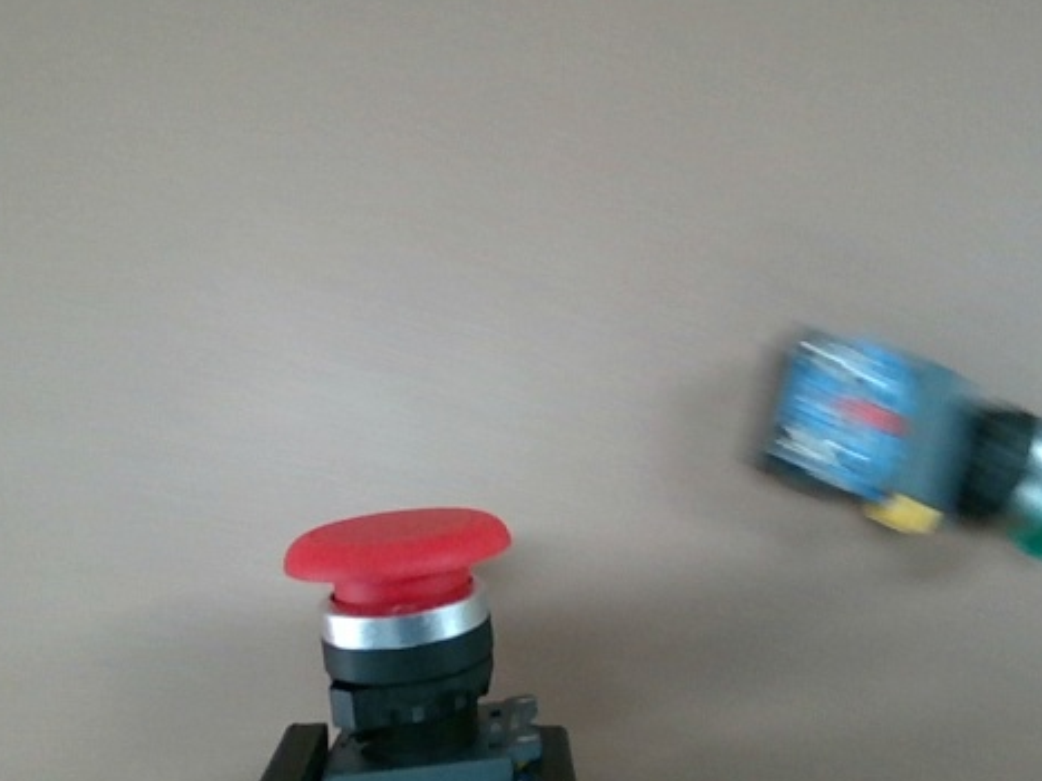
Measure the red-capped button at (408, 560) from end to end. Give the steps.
Physical size ≈ 3.8 cm
Edge pixels: (292, 577), (504, 547)
Size in the image = √((504 - 292)² + (577 - 547)²) = 214 px
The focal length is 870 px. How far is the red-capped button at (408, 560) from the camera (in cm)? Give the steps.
Distance = focal length × physical size / size in the image = 870 × 3.8 / 214 = 15.4 cm
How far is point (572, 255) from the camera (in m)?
0.230
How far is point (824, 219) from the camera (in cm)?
23.2
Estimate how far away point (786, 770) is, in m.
0.221
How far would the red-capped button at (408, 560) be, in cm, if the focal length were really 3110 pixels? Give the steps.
Distance = focal length × physical size / size in the image = 3110 × 3.8 / 214 = 55.2 cm
